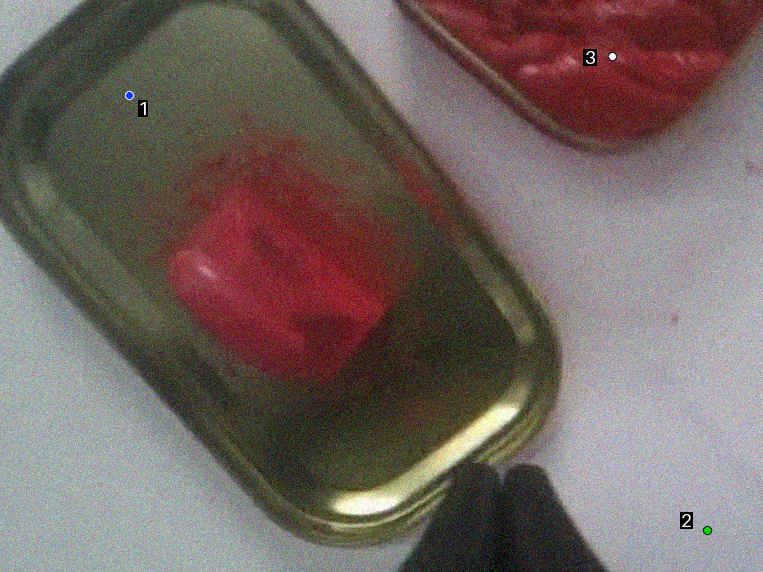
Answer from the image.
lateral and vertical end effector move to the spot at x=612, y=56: 2.8 centimeters right, 7.0 centimeters up
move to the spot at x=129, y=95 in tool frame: 8.5 centimeters left, 6.1 centimeters up, 9.6 centimeters forward
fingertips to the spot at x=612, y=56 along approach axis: 9.0 centimeters
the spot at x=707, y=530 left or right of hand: right
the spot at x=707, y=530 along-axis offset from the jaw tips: 7.4 centimeters
